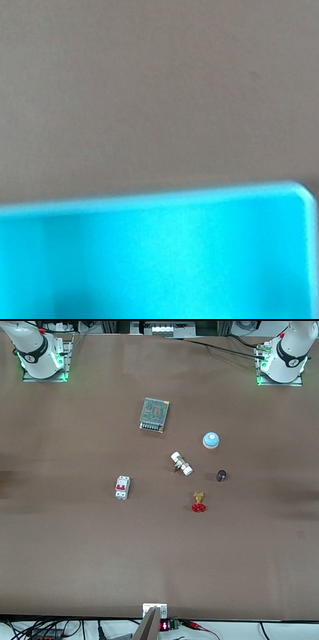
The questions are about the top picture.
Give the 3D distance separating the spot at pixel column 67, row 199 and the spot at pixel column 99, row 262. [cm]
3.8 cm
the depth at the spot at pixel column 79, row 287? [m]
0.304 m
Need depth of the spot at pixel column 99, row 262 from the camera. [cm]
30.3 cm
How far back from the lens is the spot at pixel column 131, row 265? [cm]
30.1 cm
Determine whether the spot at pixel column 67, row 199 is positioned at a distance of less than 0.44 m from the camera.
Yes
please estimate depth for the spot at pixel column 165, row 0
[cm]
28.8 cm
